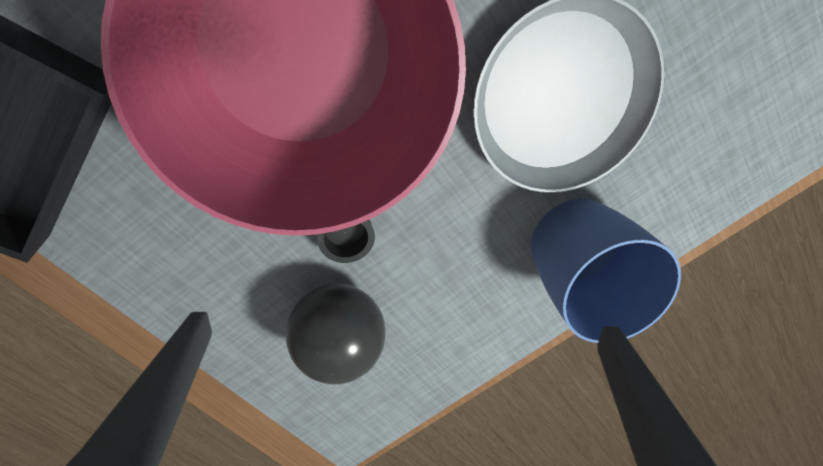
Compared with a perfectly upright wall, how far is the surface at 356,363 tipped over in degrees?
69
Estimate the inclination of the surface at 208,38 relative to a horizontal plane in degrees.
0
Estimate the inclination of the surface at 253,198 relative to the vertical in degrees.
11
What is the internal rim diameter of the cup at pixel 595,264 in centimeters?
6
